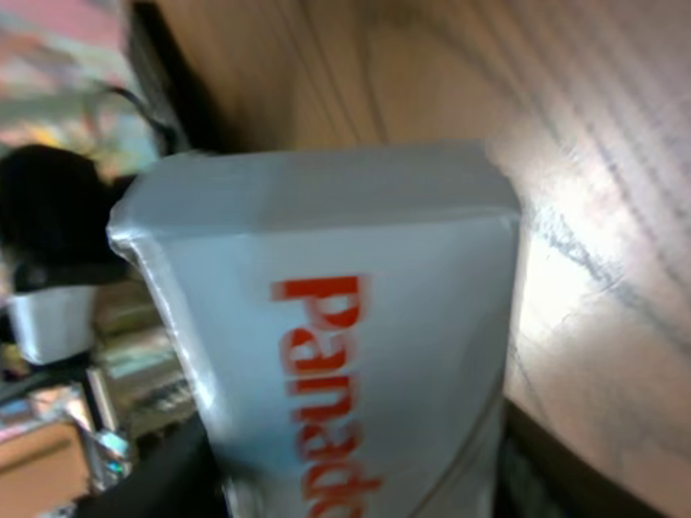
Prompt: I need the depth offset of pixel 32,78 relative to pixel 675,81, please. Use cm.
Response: About 67.1 centimetres.

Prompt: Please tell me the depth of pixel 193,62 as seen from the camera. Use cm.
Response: About 38.0 centimetres.

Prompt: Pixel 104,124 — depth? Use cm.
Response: About 97.1 centimetres.

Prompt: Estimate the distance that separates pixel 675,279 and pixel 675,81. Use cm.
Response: About 6.0 centimetres.

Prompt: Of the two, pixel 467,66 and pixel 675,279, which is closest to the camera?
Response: Pixel 675,279.

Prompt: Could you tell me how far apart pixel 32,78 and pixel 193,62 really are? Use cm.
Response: About 61.9 centimetres.

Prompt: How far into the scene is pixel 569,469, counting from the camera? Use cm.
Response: About 6.2 centimetres.

